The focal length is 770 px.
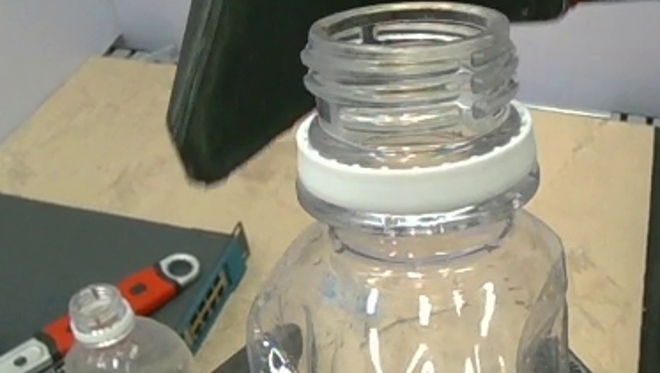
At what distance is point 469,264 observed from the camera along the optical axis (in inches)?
3.73

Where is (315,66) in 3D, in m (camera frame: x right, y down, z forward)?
(-0.001, -0.014, 0.092)

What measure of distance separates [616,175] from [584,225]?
0.084 m

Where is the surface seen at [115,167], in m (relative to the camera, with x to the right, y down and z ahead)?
(-0.221, -0.019, 0.853)

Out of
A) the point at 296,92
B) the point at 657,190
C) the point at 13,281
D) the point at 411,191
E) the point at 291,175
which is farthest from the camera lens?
the point at 291,175

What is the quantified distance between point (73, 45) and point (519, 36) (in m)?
0.541

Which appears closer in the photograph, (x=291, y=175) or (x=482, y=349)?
(x=482, y=349)

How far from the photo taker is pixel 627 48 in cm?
82.3

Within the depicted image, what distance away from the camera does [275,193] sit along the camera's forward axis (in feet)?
2.595

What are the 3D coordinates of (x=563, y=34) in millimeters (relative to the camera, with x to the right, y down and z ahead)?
(263, -172, 838)

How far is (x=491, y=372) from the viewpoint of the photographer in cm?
9.2

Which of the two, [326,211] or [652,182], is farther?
[652,182]

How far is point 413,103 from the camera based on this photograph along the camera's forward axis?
8.7cm

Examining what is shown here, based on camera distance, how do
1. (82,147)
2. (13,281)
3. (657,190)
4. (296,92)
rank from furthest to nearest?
(82,147), (657,190), (13,281), (296,92)

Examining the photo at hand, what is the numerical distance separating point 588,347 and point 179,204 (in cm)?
42.3

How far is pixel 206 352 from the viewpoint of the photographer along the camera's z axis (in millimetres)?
654

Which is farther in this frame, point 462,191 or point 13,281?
point 13,281

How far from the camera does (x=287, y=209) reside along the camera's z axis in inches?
30.34

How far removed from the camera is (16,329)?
2.103 feet

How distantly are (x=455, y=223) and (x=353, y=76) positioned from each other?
0.071ft

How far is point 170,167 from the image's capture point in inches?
33.17

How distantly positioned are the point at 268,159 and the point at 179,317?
25.0 centimetres

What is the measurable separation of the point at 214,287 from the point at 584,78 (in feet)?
1.601
